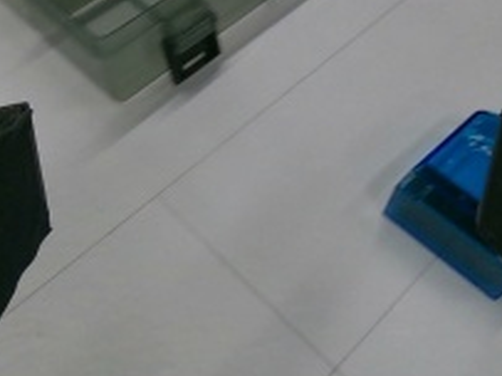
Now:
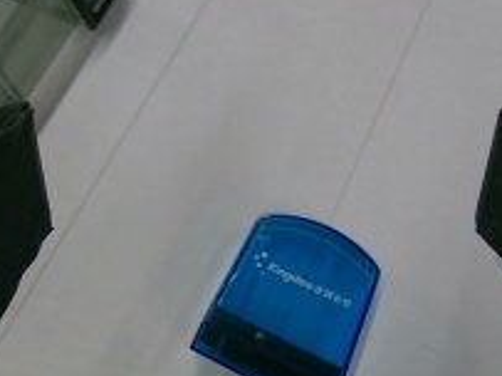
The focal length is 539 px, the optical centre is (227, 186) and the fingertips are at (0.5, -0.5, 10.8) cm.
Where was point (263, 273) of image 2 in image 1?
[474, 151]
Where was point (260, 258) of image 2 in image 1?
[475, 139]
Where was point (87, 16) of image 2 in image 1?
out of view
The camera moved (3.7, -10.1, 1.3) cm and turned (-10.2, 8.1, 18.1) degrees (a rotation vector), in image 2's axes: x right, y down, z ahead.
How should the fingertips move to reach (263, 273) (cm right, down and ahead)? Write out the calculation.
Same point in image 1: (474, 151)
Lens distortion: small
Corrected for the turn = (474, 151) rotated by (10.2, -8.1, -18.1) degrees = (358, -5)
Disparity in y = -5 - 273 = -278 px
Pixels from centre = -5 - 186 = -191 px
Depth = (focal length × move down - pixels from centre × move ahead) / disparity = (539 × (-10.1) - (-191) × 1.3) / (-278) = (-5443.9 - (-248.3)) / (-278) = -5195.6 / (-278) = 18.7 cm
Right of the camera = (x - centre x) × depth / focal length = (263 - 227) × 18.7 / 539 = 1.2 cm
Down from the camera = (y - centre y) × depth / focal length = (273 - 186) × 18.7 / 539 = 3.0 cm
From the fingertips = (right, down, depth) - fingertips = (1.2, 3.0, 18.7) - (0.5, -0.5, 10.8) = (0.7, 3.5, 7.9) cm
Between the fingers? no
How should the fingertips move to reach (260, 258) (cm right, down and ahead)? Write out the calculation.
Same point in image 1: (475, 139)
Lens distortion: small
Corrected for the turn = (475, 139) rotated by (10.2, -8.1, -18.1) degrees = (356, -17)
Disparity in y = -17 - 258 = -275 px
Pixels from centre = -17 - 186 = -203 px
Depth = (focal length × move down - pixels from centre × move ahead) / disparity = (539 × (-10.1) - (-203) × 1.3) / (-275) = (-5443.9 - (-263.9)) / (-275) = -5180 / (-275) = 18.8 cm
Right of the camera = (x - centre x) × depth / focal length = (260 - 227) × 18.8 / 539 = 1.2 cm
Down from the camera = (y - centre y) × depth / focal length = (258 - 186) × 18.8 / 539 = 2.5 cm
From the fingertips = (right, down, depth) - fingertips = (1.2, 2.5, 18.8) - (0.5, -0.5, 10.8) = (0.7, 3.0, 8.0) cm
Between the fingers? no
